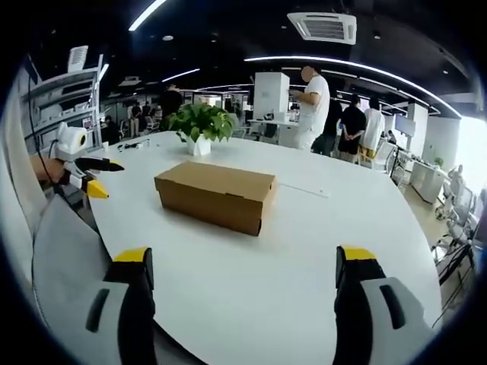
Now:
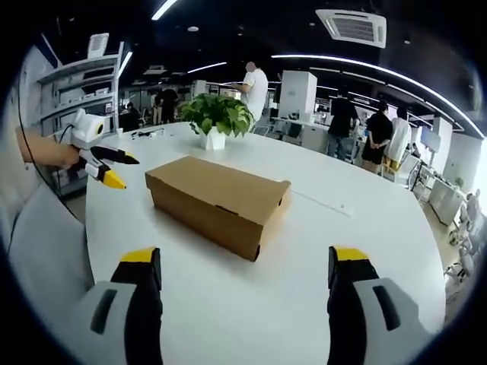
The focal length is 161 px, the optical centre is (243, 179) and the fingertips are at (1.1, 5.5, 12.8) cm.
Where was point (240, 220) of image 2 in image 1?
[244, 202]
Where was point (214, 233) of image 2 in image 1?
[222, 218]
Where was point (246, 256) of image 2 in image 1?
[251, 232]
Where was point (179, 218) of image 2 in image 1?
[188, 212]
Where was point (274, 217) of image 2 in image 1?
[267, 200]
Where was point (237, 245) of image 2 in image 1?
[243, 225]
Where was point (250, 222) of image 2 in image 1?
[253, 201]
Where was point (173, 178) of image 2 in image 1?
[182, 178]
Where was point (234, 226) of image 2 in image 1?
[240, 207]
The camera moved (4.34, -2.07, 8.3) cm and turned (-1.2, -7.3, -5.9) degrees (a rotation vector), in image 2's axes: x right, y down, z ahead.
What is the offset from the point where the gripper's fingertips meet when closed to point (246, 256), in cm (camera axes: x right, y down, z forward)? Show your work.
Same point in image 1: (251, 232)
Lens distortion: too large to triangulate
Estimated depth ≈ 26.2 cm
Right of the camera ≈ 0.6 cm
Down from the camera ≈ 13.7 cm
From the fingertips = (right, down, depth) − fingertips = (0.6, 13.7, 26.2) − (1.1, 5.5, 12.8) = (-0.5, 8.2, 13.4) cm
Between the fingers? no
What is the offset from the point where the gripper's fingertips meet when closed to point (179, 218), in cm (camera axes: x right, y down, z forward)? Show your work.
Same point in image 1: (188, 212)
Lens distortion: too large to triangulate
Estimated depth ≈ 32.7 cm
Right of the camera ≈ -14.2 cm
Down from the camera ≈ 8.6 cm
From the fingertips = (right, down, depth) − fingertips = (-14.2, 8.6, 32.7) − (1.1, 5.5, 12.8) = (-15.3, 3.1, 19.9) cm
Between the fingers? no
